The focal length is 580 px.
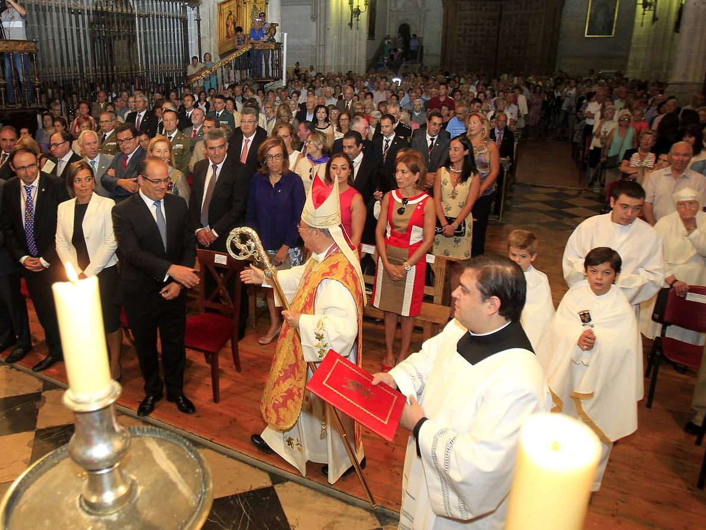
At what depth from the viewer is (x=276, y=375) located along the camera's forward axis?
131 inches

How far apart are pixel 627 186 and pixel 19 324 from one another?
187 inches

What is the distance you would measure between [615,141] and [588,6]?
1840cm

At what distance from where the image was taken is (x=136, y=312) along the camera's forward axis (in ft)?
12.2

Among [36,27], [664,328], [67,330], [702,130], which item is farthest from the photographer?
[36,27]

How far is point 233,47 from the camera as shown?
605 inches

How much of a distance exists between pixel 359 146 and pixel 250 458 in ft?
11.3

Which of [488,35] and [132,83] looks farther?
[488,35]

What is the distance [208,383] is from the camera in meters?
4.46

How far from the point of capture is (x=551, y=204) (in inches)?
396

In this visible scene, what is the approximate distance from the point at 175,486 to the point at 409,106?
12414mm

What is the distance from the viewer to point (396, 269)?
4.56m

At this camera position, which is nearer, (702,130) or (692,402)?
(692,402)

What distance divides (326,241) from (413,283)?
5.58 ft

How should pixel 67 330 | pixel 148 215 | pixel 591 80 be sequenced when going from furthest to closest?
pixel 591 80 → pixel 148 215 → pixel 67 330

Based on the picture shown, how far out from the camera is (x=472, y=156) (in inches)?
220

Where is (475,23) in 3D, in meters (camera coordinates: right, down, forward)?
(5.57, -11.03, 26.64)

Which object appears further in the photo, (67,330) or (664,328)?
(664,328)

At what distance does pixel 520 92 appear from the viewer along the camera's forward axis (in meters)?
16.8

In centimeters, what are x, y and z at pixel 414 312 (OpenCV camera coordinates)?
(49, 38, 466)

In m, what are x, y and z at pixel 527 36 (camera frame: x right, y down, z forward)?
(7.68, -10.06, 25.78)

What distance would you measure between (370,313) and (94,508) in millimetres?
4562

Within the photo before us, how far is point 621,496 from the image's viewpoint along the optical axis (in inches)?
135
